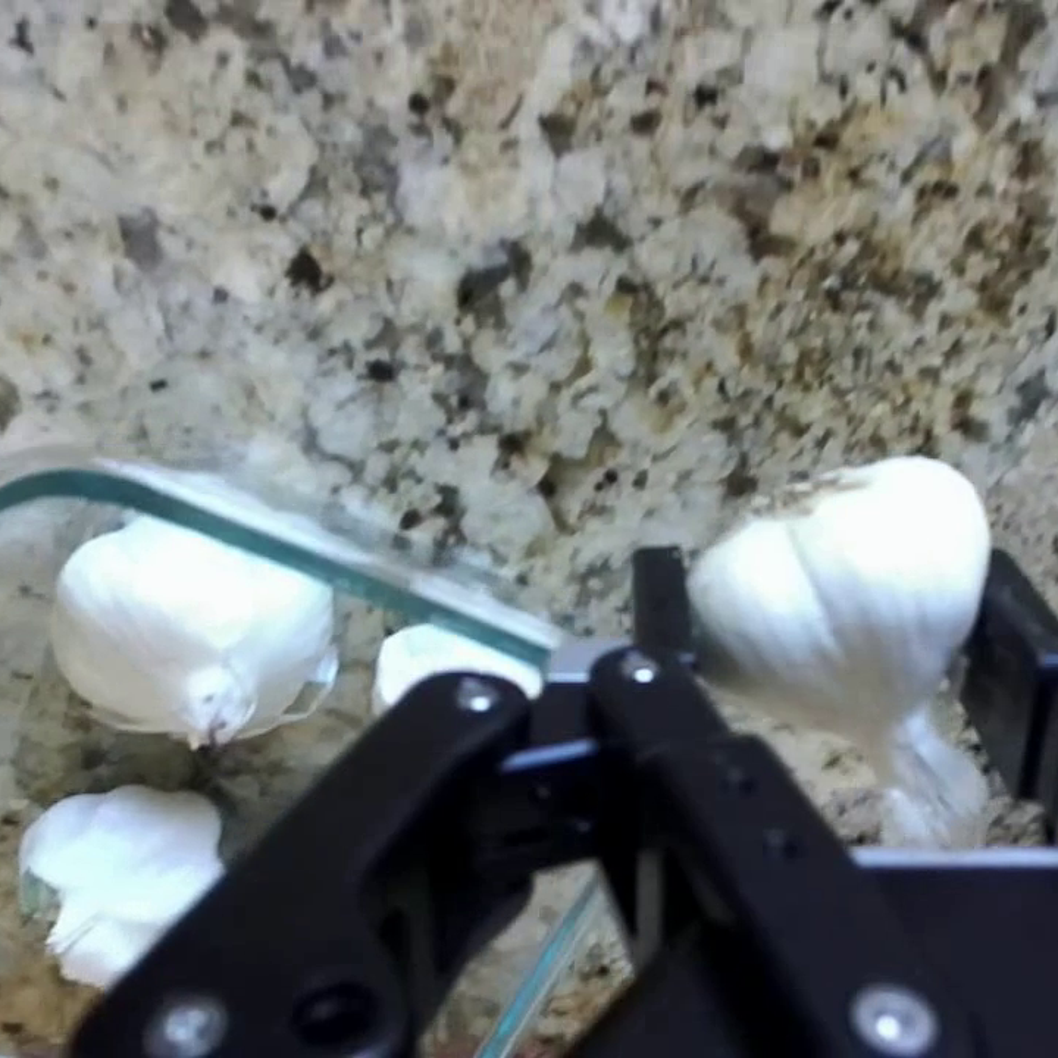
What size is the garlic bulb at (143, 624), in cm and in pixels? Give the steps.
Real span ≈ 5.8 cm
Edge pixels: (56, 592), (304, 684)
Apparent span = sqrt((304 - 56)^2 + (684 - 592)^2) = 265 px
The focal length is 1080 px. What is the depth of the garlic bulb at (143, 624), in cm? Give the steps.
Distance from the camera = focal length * real span / apparent span = 1080 * 5.8 / 265 = 23.6 cm
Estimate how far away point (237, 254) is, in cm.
25.0
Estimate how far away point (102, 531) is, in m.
0.270
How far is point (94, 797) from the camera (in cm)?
27.3
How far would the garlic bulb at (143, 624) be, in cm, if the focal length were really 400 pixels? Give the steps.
Distance from the camera = focal length * real span / apparent span = 400 * 5.8 / 265 = 8.8 cm
